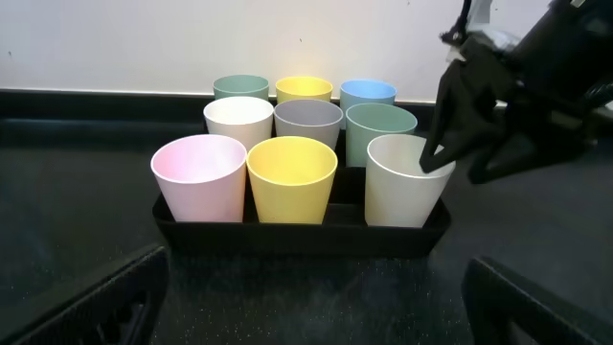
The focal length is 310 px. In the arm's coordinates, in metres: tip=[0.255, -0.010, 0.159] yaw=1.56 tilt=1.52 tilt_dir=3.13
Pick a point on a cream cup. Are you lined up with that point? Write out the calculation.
Cream cup: at (407, 182)
Going straight down, the gripper lands: below the picture
Gap right in the picture ~ 0.076 m
Gap up in the picture ~ 0.145 m
Picture right, in the arm's axes = (cos(yaw), sin(yaw)) = (cos(1.56), sin(1.56)) = (0.011, 1.000)
Picture up, in the arm's axes = (-sin(yaw), cos(yaw)) = (-1.000, 0.011)
Move = gap right * picture right + gap up * picture up = 0.076 * (0.011, 1.000) + 0.145 * (-1.000, 0.011) = (-0.144, 0.078) m
Goal = tip + move = (0.255, -0.010) + (-0.144, 0.078) = (0.111, 0.068) m
Length of the move = sqrt((-0.144)**2 + 0.078**2) = 0.164 m
Lined up (within 0.02 m)? 0.164 >= 0.02, so no
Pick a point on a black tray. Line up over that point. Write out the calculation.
Black tray: at (298, 236)
Going straight down, the gripper lands: below the picture
Gap right in the picture ~ -0.005 m
Gap up in the picture ~ 0.134 m
Picture right, in the arm's axes = (cos(yaw), sin(yaw)) = (cos(1.56), sin(1.56)) = (0.011, 1.000)
Picture up, in the arm's axes = (-sin(yaw), cos(yaw)) = (-1.000, 0.011)
Move = gap right * picture right + gap up * picture up = -0.005 * (0.011, 1.000) + 0.134 * (-1.000, 0.011) = (-0.134, -0.004) m
Goal = tip + move = (0.255, -0.010) + (-0.134, -0.004) = (0.121, -0.014) m
Length of the move = sqrt((-0.134)**2 + (-0.004)**2) = 0.134 m
Already lined up (within 0.02 m)? 0.134 >= 0.02, so no
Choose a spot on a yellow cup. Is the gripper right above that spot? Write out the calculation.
Yellow cup: at (305, 91)
Going straight down, the gripper lands: below the picture
Gap right in the picture ~ -0.014 m
Gap up in the picture ~ 0.352 m
Picture right, in the arm's axes = (cos(yaw), sin(yaw)) = (cos(1.56), sin(1.56)) = (0.011, 1.000)
Picture up, in the arm's axes = (-sin(yaw), cos(yaw)) = (-1.000, 0.011)
Move = gap right * picture right + gap up * picture up = -0.014 * (0.011, 1.000) + 0.352 * (-1.000, 0.011) = (-0.352, -0.010) m
Goal = tip + move = (0.255, -0.010) + (-0.352, -0.010) = (-0.097, -0.020) m
Length of the move = sqrt((-0.352)**2 + (-0.010)**2) = 0.352 m
Lined up (within 0.02 m)? 0.352 >= 0.02, so no
